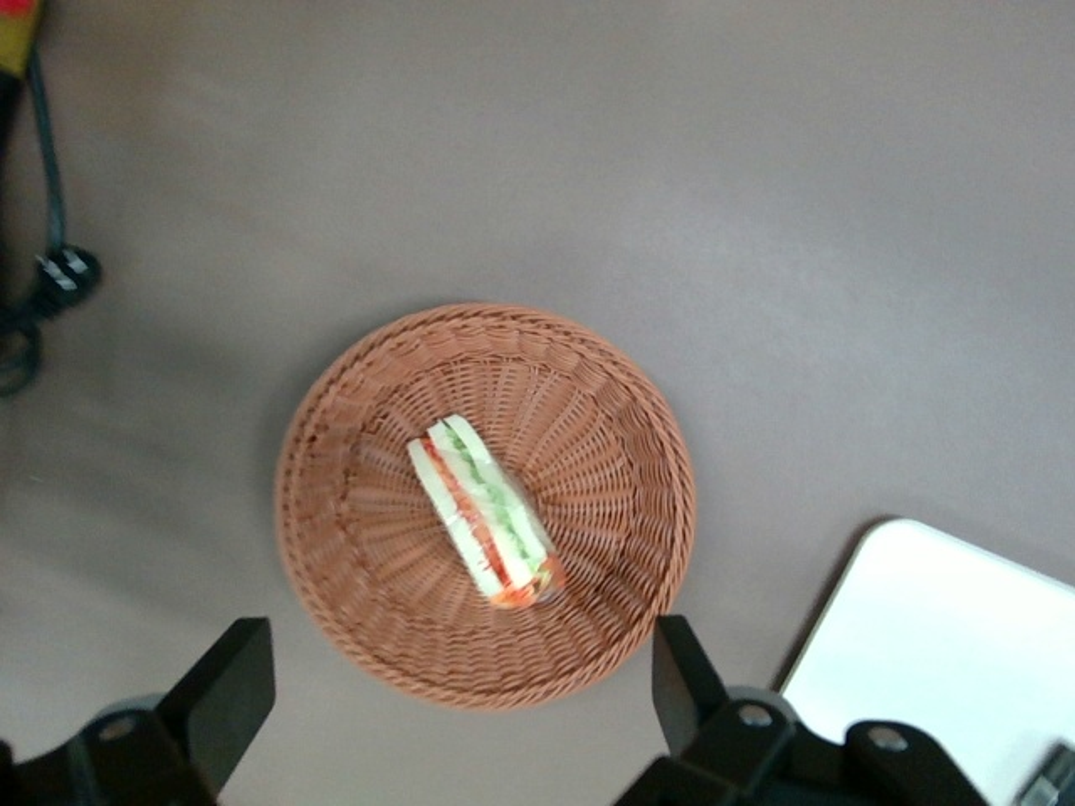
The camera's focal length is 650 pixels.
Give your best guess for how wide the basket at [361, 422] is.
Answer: 0.293 m.
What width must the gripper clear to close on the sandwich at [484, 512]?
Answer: 0.052 m.
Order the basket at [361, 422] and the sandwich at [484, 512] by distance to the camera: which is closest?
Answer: The sandwich.
